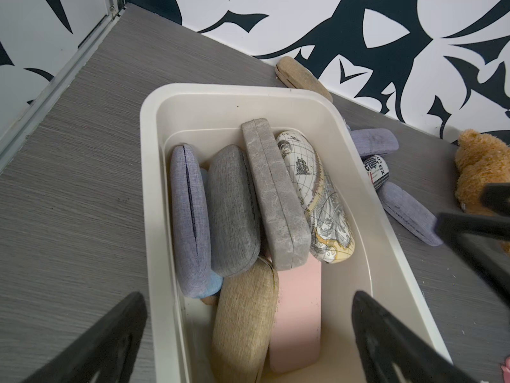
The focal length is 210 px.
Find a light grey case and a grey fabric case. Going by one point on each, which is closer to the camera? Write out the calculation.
Light grey case: pixel (287, 230), depth ~ 17.7 cm
Grey fabric case: pixel (234, 214), depth ~ 22.1 cm
Comparison: 17.7 < 22.1
Answer: light grey case
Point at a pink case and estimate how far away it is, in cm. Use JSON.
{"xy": [295, 331], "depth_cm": 25.4}
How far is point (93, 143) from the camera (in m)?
0.340
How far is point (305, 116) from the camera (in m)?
0.278
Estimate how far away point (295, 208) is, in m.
0.186
